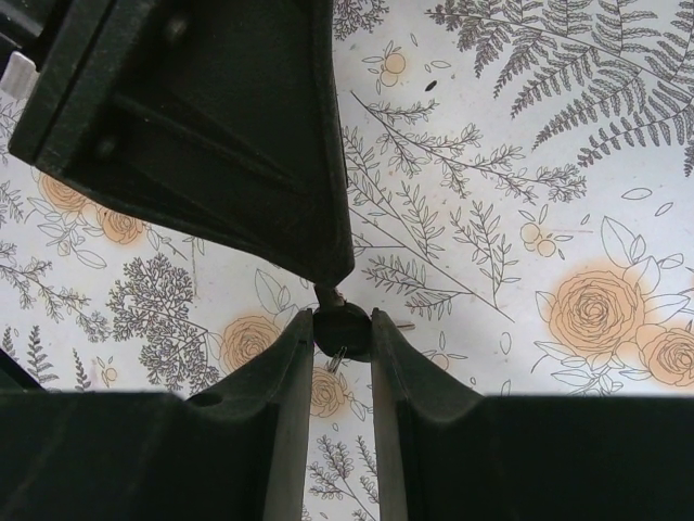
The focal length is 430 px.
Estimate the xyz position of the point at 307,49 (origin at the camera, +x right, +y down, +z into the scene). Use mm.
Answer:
(-8, -45, 89)

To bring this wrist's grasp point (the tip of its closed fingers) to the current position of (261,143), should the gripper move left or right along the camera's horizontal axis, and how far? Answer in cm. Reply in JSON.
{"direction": "left", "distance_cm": 1.9}

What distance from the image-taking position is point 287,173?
4.15 inches

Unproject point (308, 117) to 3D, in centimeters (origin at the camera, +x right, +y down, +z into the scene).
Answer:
(-0.9, -3.4, 9.8)

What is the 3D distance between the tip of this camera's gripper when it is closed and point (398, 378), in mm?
64

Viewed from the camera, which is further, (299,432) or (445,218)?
(445,218)

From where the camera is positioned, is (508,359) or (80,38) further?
(508,359)

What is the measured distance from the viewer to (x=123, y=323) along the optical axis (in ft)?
0.797

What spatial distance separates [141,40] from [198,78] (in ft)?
0.054

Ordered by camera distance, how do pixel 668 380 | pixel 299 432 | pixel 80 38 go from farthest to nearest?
1. pixel 668 380
2. pixel 299 432
3. pixel 80 38

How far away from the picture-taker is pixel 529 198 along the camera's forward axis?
7.92 inches

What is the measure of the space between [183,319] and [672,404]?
9.23 inches

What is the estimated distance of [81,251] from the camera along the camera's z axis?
9.62 inches

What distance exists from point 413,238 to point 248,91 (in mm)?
133

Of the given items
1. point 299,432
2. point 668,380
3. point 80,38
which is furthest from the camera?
point 668,380

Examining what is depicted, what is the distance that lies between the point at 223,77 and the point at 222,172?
0.072 feet

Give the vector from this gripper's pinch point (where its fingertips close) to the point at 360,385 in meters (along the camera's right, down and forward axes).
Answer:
(0.008, 0.043, 0.072)

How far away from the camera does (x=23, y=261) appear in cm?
25.2

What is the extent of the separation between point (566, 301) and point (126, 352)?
238mm

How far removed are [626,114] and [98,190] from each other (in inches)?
8.40

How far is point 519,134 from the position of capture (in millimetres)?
200

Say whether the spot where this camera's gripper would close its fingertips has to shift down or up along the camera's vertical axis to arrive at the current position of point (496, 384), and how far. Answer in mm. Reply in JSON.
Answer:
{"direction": "down", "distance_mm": 40}

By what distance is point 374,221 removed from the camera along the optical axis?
21.5cm

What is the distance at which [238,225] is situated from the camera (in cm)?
11.3

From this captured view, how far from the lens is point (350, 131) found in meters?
0.214

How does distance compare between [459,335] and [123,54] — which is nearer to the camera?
[123,54]

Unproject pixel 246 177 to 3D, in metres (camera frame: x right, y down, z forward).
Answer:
(-0.025, -0.022, 0.105)
